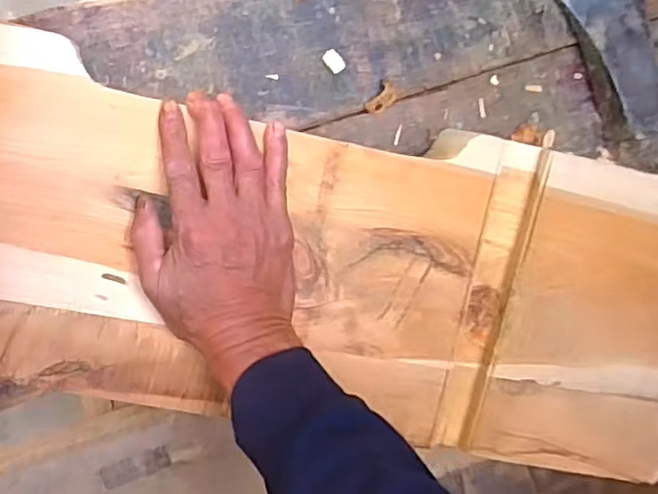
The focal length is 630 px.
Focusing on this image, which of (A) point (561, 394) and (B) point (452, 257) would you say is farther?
(A) point (561, 394)

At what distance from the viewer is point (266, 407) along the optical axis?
410 millimetres

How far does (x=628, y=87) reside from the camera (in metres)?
0.562

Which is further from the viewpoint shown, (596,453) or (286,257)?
(596,453)

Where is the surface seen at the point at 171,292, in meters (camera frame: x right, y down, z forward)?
(-0.107, 0.030, 0.419)

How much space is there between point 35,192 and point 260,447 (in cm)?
22.3

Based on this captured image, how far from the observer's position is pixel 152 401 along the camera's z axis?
1.552ft

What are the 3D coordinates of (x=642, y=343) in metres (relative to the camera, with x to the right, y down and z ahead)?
(0.250, 0.074, 0.596)

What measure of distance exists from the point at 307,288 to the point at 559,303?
0.689 feet

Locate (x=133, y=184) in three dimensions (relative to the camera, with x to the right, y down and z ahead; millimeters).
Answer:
(-139, -44, 428)

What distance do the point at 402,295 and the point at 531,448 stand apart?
0.180m

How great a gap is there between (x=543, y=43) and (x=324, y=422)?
372 mm

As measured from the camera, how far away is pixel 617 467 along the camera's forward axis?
2.027 ft

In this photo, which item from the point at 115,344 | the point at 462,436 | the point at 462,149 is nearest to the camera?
the point at 115,344

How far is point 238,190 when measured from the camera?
1.423ft

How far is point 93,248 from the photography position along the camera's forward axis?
0.432m

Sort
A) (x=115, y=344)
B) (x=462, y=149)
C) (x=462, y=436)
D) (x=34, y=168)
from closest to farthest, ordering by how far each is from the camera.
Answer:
(x=34, y=168), (x=115, y=344), (x=462, y=149), (x=462, y=436)

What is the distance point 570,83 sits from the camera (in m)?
0.586

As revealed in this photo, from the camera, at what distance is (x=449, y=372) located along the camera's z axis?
1.775ft

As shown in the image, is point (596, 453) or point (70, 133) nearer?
point (70, 133)

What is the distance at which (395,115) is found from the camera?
0.544 metres

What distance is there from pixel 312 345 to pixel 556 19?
34.2 centimetres

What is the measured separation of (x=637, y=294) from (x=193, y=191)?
0.388 meters
